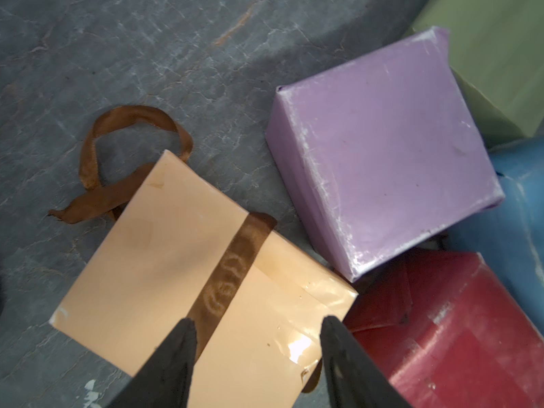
Query: Horizontal and vertical move so the jaws point at the brown ribbon @ (103,200)?
Result: 128 mm left, 1 mm up.
Query: What's the distance from the claw tips to the lilac box @ (375,142)?
Result: 136 mm.
Query: The tan-orange gift box @ (139,284) — left of the gripper or not?
Result: Yes.
Query: how much further forward from the jaw tips to the brown ribbon @ (103,200)
Result: 112 mm.
Query: How much does the wrist need to advance for the fingertips to be even with the tan-orange gift box @ (139,284)?
Result: 50 mm.
